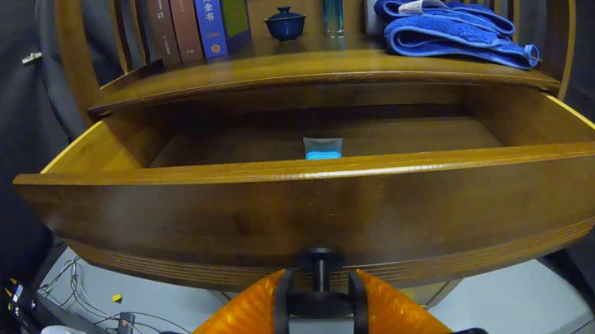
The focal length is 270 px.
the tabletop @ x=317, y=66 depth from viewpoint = 9.3 inches
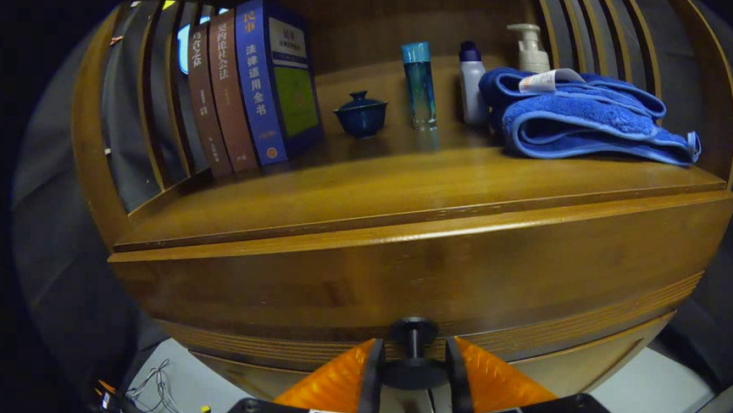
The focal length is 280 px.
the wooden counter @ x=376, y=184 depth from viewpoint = 6.3 inches
